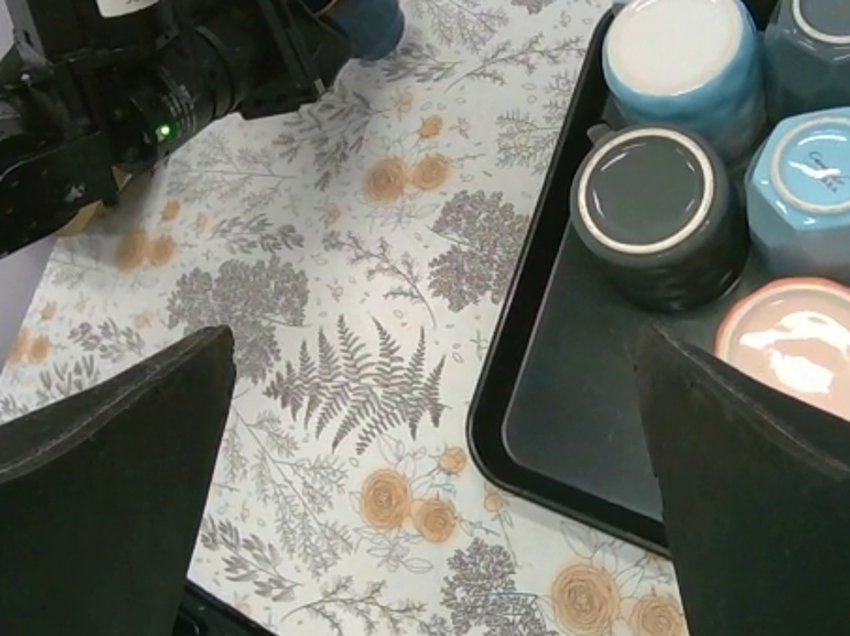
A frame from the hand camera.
Can you tell me whether the pale blue mug at (834, 179) or the tray at (554, 413) is farther from the gripper's fingertips?
(A) the pale blue mug (B) the tray
Answer: (B)
what sideways direction should the pink mug at (811, 338) move in to be centred in the image horizontally?
(A) right (B) left
Answer: (B)
Assess: does a 20 cm forward motion of the gripper leave the fingertips short of the pink mug at (811, 338)?
(A) No (B) Yes
Answer: (A)
Image-space vertical direction needed to move the pale blue mug at (834, 179) onto the pink mug at (811, 338): up or down?
(A) down (B) up
Answer: (A)
